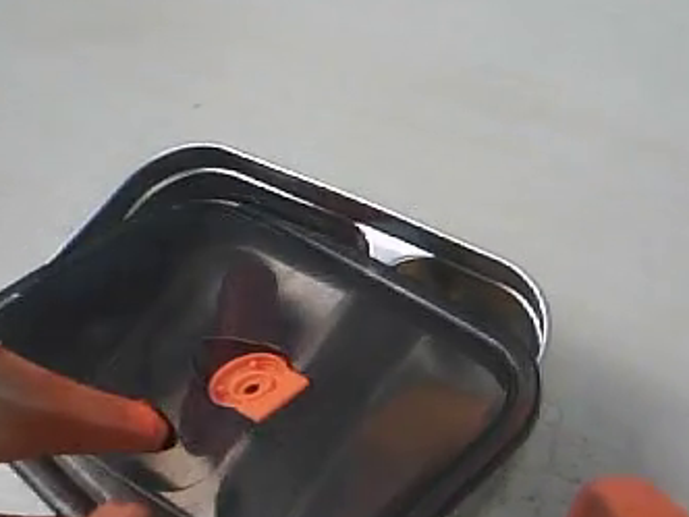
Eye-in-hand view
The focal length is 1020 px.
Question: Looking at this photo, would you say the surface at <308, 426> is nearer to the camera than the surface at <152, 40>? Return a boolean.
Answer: True

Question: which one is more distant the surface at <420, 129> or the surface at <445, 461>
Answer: The surface at <420, 129>

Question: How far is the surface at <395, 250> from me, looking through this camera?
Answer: 43.4 cm

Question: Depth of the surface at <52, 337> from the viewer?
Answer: 44.1 cm

